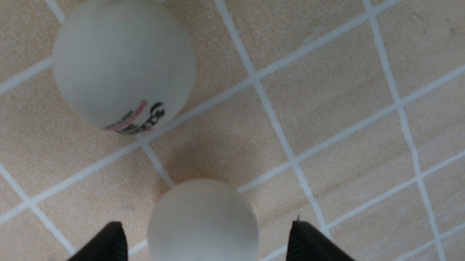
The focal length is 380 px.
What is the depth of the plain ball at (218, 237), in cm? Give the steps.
Actual size ≈ 3.8 cm
Endpoints: (147, 237), (259, 237)
Apparent size = 259 - 147 = 112 px
Depth = focal length × actual size / apparent size = 380 × 3.8 / 112 = 12.9 cm
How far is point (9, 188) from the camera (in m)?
0.139
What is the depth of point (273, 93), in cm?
14.4
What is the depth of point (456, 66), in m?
0.155
